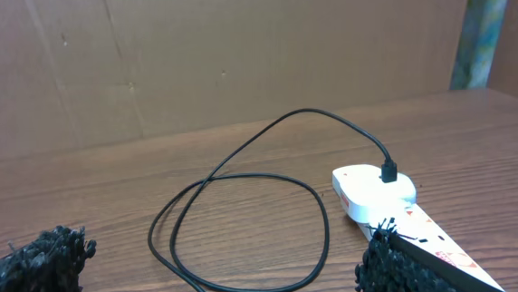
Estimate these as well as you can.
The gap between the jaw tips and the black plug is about 10.4 in.
